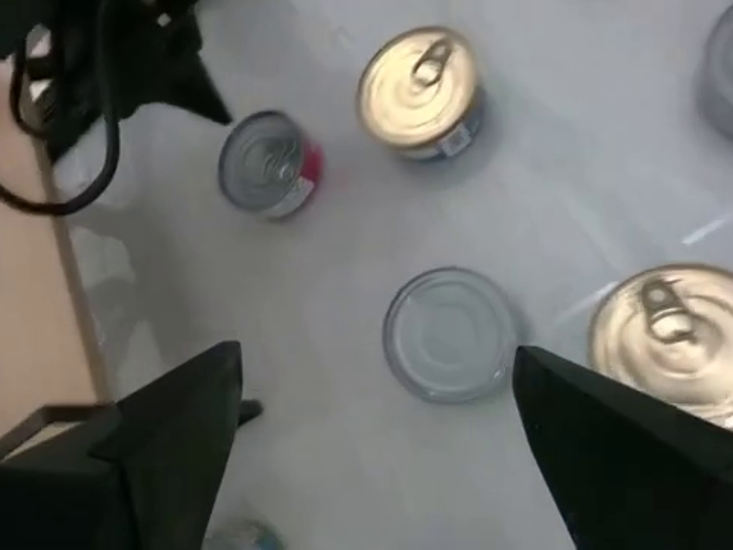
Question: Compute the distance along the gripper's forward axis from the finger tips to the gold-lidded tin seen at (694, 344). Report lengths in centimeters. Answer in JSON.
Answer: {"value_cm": 11.7}

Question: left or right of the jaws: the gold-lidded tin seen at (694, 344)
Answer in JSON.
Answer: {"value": "right"}

